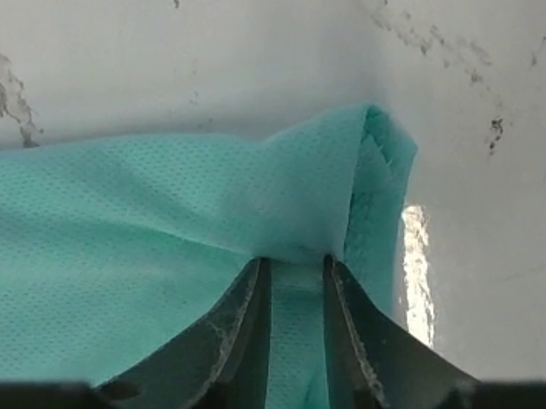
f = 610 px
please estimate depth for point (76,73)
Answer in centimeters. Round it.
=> Close to 15 cm.
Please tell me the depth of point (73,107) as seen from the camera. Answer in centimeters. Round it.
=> The camera is 15 cm from point (73,107).
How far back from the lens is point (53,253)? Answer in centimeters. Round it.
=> 16 cm from the camera.
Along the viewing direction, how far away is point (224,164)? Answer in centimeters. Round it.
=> It's about 15 cm away.
